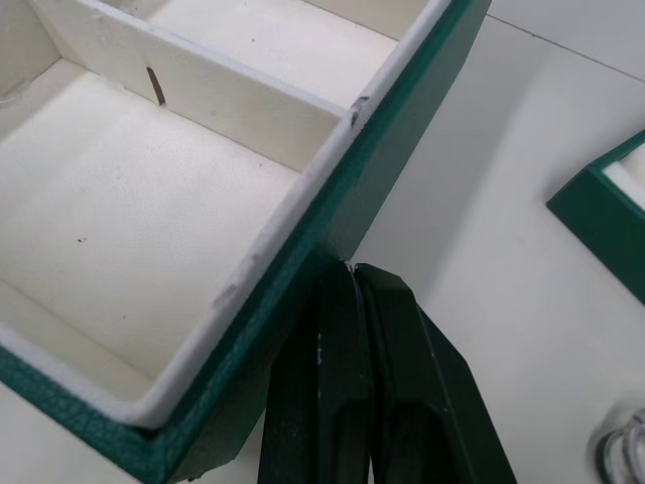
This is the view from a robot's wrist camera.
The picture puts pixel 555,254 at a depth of 14.0 centimeters.
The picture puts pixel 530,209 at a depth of 14.8 centimeters.
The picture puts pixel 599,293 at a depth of 13.4 centimeters.
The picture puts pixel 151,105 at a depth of 15.1 centimeters.
